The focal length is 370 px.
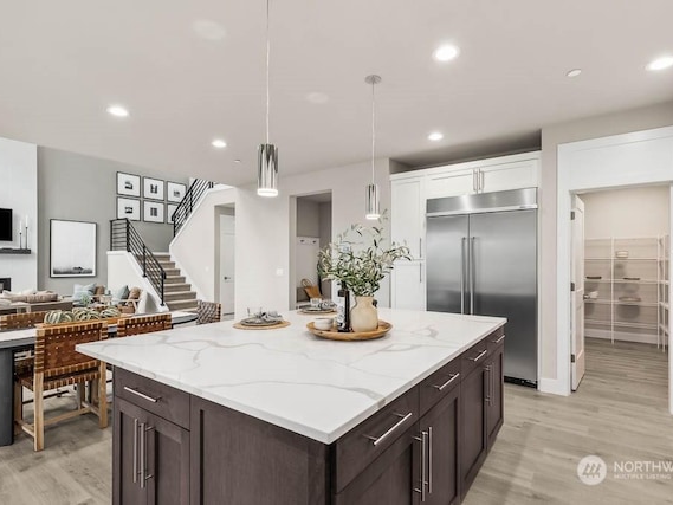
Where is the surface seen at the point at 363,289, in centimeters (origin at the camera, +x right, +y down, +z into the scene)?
(15, 20, 202)

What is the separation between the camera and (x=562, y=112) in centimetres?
343

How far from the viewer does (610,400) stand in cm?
347

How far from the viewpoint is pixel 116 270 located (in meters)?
8.38

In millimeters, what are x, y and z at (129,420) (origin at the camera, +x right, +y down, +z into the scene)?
(-921, 749, 1655)

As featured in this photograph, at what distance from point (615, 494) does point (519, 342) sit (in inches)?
73.0

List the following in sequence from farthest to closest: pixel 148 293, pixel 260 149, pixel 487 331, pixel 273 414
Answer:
pixel 148 293, pixel 487 331, pixel 260 149, pixel 273 414

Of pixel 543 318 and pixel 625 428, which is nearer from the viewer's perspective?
pixel 625 428

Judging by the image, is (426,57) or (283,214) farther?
(283,214)

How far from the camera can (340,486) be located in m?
1.01

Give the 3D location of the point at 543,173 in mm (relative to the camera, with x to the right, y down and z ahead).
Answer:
(2191, -838, 3824)

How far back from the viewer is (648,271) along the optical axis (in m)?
5.84

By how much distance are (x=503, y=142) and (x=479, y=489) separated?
12.0 feet

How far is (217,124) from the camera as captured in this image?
379cm

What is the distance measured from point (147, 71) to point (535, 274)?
13.0 ft

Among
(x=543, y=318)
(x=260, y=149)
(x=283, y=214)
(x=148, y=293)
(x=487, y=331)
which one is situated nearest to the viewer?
(x=260, y=149)

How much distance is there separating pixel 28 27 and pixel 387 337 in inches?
109

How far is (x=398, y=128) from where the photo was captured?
12.7ft

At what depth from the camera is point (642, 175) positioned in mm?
3250

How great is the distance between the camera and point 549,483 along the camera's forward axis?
2.23 m

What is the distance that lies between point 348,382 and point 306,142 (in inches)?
139

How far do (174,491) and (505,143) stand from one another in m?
4.57

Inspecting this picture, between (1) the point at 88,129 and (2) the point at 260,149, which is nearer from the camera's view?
(2) the point at 260,149
